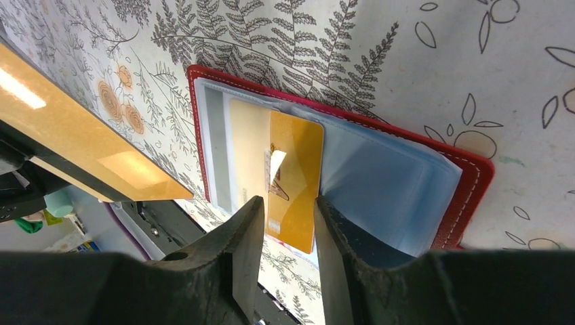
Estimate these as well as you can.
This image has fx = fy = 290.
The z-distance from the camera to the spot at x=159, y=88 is 210 mm.
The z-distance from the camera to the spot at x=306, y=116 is 134 mm.
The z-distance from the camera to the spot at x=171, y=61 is 187 mm.
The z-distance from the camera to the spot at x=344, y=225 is 100 mm.
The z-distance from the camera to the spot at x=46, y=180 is 308 mm.
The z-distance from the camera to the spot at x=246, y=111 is 155 mm.
